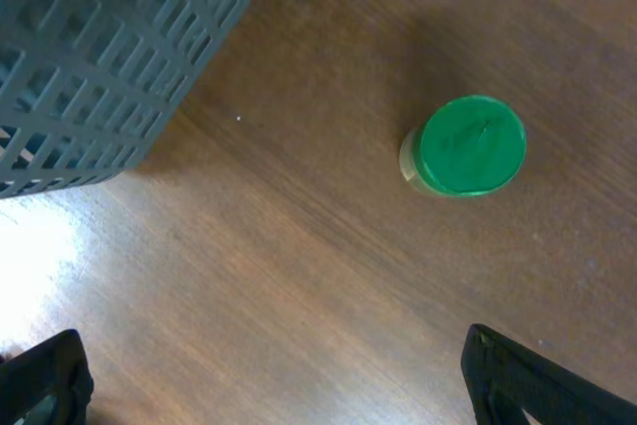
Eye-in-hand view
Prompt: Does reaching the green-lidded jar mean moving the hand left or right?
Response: right

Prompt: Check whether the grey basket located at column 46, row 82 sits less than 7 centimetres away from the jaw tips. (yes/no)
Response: no

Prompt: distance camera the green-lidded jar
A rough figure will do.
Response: 25 centimetres

